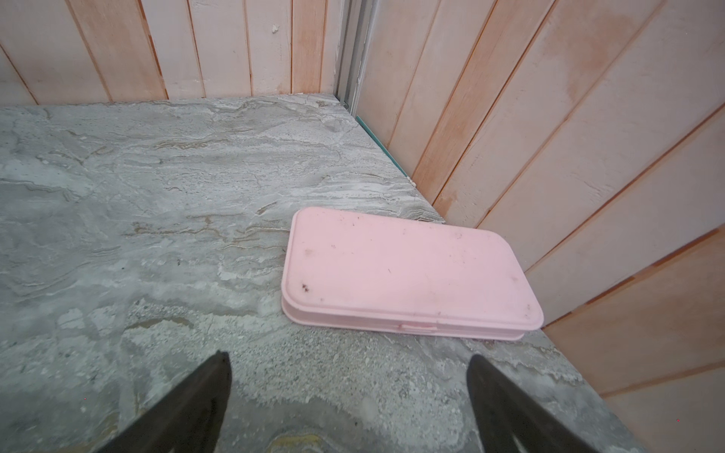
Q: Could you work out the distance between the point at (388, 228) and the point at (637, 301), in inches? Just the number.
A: 8
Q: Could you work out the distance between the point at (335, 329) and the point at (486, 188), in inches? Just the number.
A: 9
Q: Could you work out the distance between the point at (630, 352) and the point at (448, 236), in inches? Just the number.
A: 7
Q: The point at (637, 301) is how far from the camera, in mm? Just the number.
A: 204
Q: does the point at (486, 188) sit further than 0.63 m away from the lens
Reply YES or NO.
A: NO
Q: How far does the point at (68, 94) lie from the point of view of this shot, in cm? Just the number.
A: 31
